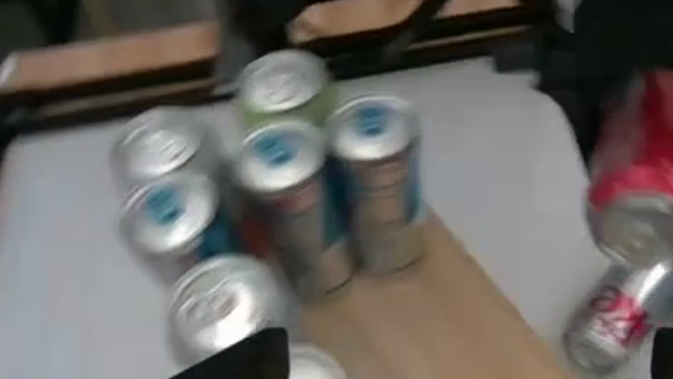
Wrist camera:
If the larger silver can at x=229, y=300 were moved farther out on its current side of the gripper, which way would it go in the image, left or right?

Left.

Taking the top-left corner as the origin, which would have the maximum y pixel coordinate, the red cola can at x=647, y=168 or the larger silver can at x=229, y=300?

The larger silver can.

Reading the image from right to left, which do you come to first, the slim can at x=282, y=158 or the red cola can at x=647, y=168?

The red cola can.

To guide a person at the camera from the slim can at x=282, y=158 to the red cola can at x=647, y=168, do I say go left or right?

Right.

Moving the larger silver can at x=229, y=300 away from the photo's centre by pulling: which side is the puller on, left or right?

Left.

